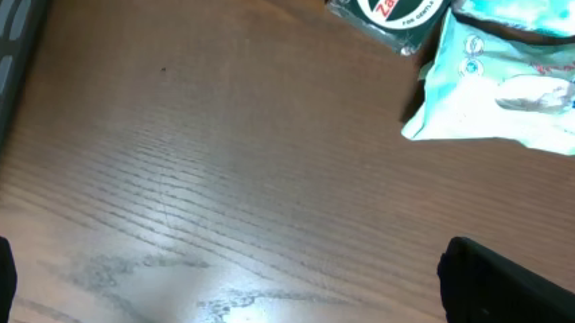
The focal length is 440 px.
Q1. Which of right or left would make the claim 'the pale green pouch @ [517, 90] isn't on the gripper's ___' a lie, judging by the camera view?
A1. right

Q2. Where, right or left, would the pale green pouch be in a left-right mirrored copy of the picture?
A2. left

